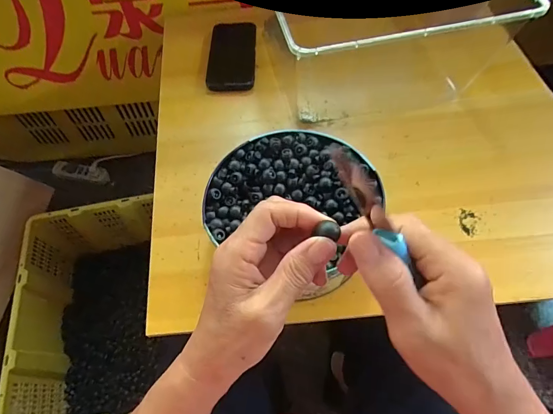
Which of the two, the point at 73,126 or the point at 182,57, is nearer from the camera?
the point at 182,57

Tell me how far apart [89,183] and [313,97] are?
839 millimetres

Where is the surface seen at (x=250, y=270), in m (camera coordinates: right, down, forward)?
(-0.018, 0.041, 0.217)

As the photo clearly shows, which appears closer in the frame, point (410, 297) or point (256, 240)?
point (410, 297)

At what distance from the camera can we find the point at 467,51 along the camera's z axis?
55.8cm

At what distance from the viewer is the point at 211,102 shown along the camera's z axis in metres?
0.53

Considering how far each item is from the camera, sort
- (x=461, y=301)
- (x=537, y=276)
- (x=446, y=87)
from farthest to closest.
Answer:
(x=446, y=87)
(x=537, y=276)
(x=461, y=301)

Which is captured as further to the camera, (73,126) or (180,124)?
(73,126)

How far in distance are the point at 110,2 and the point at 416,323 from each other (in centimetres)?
72.9

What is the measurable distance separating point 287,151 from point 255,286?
0.22m

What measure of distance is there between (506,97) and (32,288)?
0.94 metres

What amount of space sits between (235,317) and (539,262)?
39.3cm

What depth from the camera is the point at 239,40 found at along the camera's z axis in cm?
59.2

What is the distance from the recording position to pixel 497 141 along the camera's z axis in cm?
49.4

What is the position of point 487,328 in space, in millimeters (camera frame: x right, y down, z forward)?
(113, 66, 196)

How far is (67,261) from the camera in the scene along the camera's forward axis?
0.84m

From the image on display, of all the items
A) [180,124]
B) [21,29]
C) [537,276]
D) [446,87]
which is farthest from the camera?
[21,29]

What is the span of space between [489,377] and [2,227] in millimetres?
913

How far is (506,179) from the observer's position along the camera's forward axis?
0.47m

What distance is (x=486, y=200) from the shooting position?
1.502ft

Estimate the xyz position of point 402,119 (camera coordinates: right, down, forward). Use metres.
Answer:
(0.181, -0.128, 0.516)

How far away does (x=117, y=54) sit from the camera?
71.0 cm

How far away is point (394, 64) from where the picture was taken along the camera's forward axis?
1.981 feet
